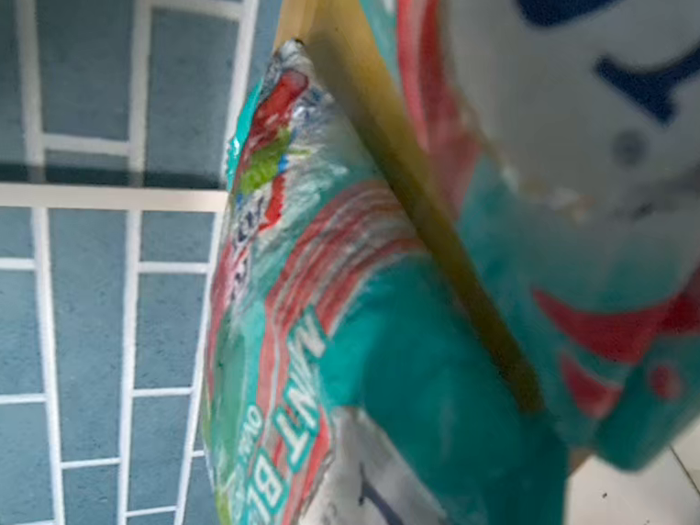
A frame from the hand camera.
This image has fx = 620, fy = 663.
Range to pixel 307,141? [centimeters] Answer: 14.3 centimeters.
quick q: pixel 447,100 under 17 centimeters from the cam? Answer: Yes.
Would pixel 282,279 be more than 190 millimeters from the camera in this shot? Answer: No.
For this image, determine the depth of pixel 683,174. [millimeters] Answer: 48 millimeters.
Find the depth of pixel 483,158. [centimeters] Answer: 6.3 centimeters.
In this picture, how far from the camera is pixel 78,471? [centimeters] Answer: 40.8 centimeters.
